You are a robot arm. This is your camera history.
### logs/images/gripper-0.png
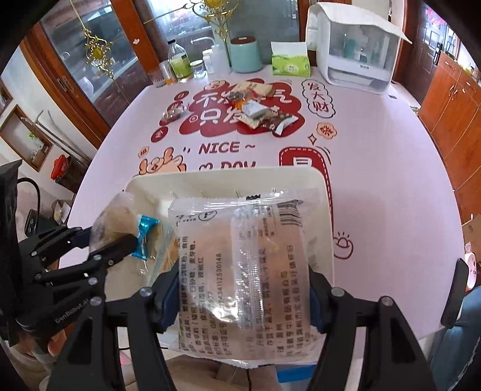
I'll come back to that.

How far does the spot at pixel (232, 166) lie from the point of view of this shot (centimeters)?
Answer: Maybe 35.9 centimetres.
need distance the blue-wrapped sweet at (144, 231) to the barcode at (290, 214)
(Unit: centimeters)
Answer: About 25.4 centimetres apart.
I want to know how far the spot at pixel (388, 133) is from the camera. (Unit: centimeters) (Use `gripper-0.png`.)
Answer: It's roughly 34.0 centimetres from the lens.
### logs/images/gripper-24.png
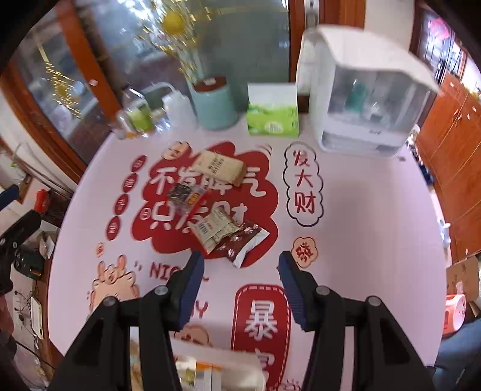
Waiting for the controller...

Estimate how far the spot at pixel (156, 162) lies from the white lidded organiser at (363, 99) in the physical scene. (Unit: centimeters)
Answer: 52.8 centimetres or so.
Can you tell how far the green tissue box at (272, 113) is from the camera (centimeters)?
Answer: About 39.8 centimetres from the camera.
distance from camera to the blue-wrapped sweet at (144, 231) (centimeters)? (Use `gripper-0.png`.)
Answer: 26.9 centimetres or so.
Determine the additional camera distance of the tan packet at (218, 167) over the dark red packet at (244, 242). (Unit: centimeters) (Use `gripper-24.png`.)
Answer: Depth difference is 9.1 centimetres.
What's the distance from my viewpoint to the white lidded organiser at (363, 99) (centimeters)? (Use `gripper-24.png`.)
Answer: Around 26.4 centimetres.
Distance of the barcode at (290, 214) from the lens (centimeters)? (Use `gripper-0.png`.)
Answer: I'd say 9.9 centimetres.
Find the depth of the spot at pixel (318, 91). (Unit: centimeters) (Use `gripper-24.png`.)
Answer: Looks like 31.2 centimetres.
